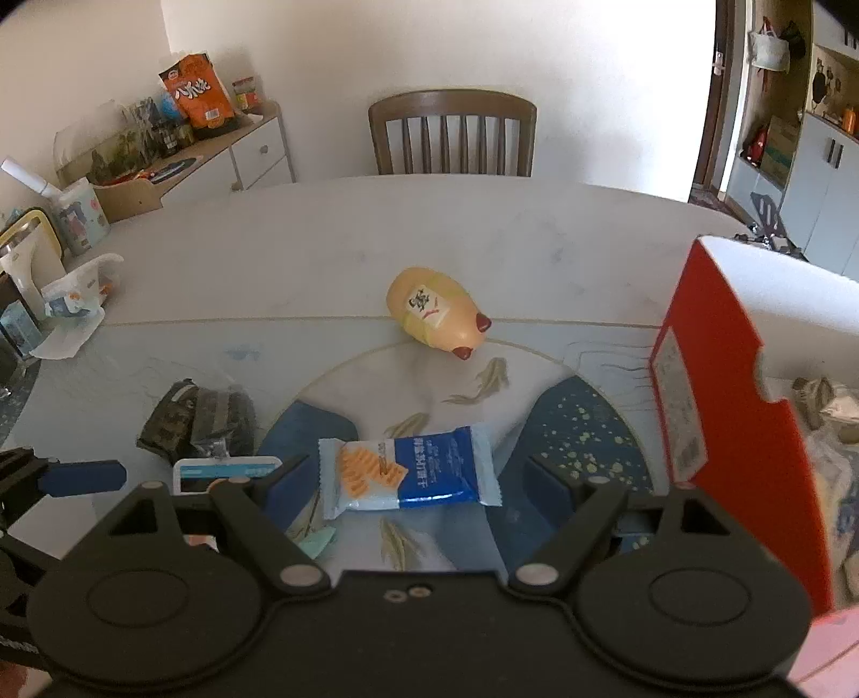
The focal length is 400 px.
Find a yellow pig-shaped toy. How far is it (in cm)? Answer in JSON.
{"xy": [434, 308], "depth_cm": 25.2}
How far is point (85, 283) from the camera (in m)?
0.328
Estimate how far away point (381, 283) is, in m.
0.347
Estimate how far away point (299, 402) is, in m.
0.263
